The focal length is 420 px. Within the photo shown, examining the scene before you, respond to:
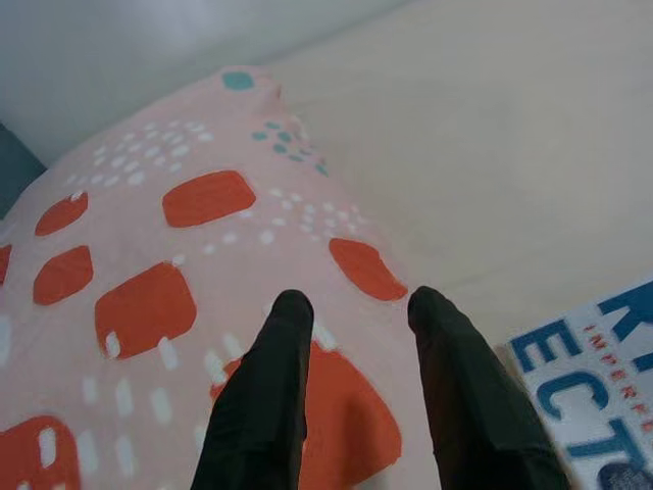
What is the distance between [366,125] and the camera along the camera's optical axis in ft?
1.716

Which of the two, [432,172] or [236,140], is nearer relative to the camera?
[236,140]

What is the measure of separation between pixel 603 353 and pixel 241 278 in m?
0.228

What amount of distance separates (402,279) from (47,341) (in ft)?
0.629

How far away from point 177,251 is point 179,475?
117 mm

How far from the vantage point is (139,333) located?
0.195 meters

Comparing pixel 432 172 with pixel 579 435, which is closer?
pixel 579 435

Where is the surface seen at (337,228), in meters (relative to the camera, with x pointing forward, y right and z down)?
(0.258, 0.005, -0.010)

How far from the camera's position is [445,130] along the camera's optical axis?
47.3cm

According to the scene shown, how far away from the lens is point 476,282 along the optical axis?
326 millimetres

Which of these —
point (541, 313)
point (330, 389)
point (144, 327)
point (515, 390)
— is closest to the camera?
point (515, 390)

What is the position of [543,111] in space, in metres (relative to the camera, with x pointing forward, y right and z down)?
(0.446, 0.230, -0.143)

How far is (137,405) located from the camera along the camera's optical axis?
169mm

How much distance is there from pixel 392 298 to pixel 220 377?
9.3 cm

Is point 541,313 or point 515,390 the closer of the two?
point 515,390

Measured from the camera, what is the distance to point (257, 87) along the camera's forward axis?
446mm

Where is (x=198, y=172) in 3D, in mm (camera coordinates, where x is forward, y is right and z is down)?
(289, -90, -50)

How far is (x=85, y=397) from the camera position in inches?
7.00

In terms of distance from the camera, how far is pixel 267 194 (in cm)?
26.7

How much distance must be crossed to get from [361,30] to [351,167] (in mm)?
437

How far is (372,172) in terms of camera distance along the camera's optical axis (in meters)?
0.456

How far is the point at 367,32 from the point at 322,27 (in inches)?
3.79

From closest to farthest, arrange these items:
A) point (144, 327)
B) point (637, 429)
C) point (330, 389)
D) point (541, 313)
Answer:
point (330, 389) < point (144, 327) < point (637, 429) < point (541, 313)
